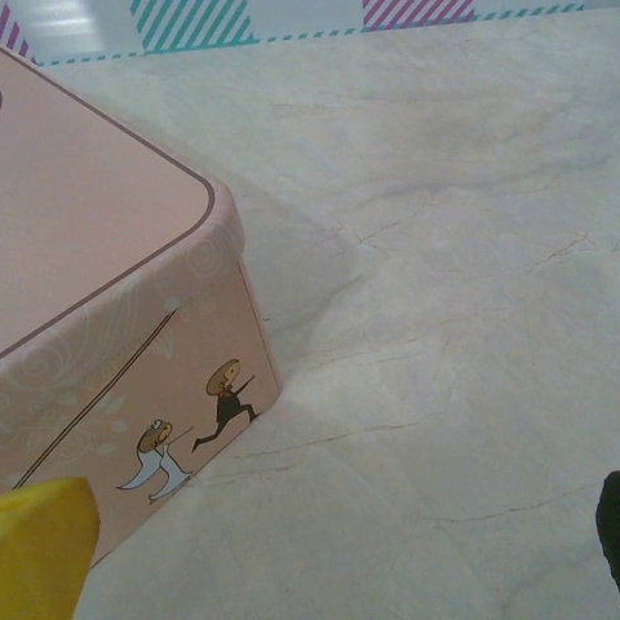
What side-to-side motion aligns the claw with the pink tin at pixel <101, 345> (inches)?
left: 2.0 in

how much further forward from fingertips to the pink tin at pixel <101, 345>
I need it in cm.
around 2.4 cm

